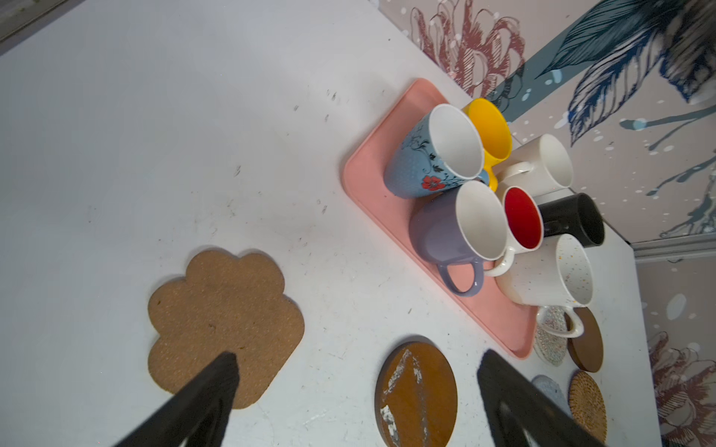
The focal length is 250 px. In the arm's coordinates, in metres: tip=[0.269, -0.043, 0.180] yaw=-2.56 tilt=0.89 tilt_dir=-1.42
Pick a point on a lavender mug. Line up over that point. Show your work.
Lavender mug: pixel (458, 230)
Going straight down, the gripper lands at: (271, 330)
Offset right in the image ≈ 0.165 m
Offset up in the image ≈ 0.089 m
Image right, in the arm's axes = (cos(yaw), sin(yaw)) = (cos(-2.56), sin(-2.56)) = (-0.836, -0.549)
Image up, in the arm's axes = (-sin(yaw), cos(yaw)) = (0.549, -0.836)
Move = offset right · image right + offset up · image up = 0.165 · (-0.836, -0.549) + 0.089 · (0.549, -0.836) = (-0.089, -0.165) m
Goal = tip + move = (0.269, -0.043) + (-0.089, -0.165) = (0.180, -0.208) m
Distance to move = √((-0.089)² + (-0.165)²) = 0.187 m
Lined up already (within 0.02 m)? 0.187 ≥ 0.02, so no
